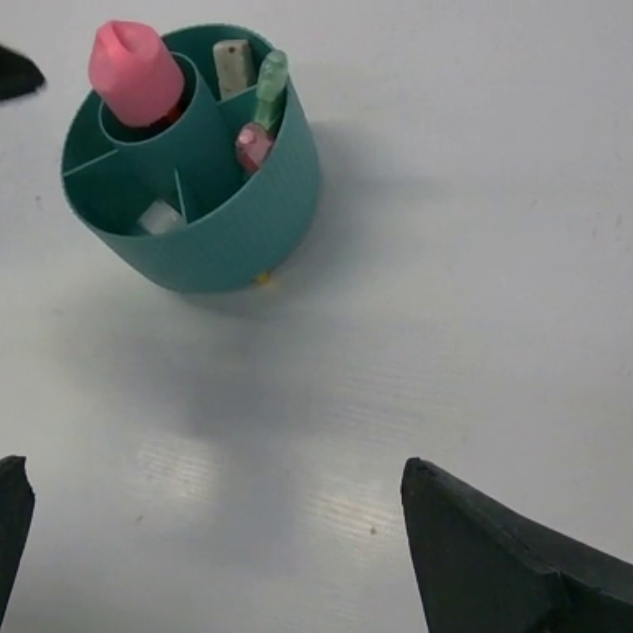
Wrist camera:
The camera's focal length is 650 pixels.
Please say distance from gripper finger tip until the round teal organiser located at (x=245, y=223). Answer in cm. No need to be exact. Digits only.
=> 23
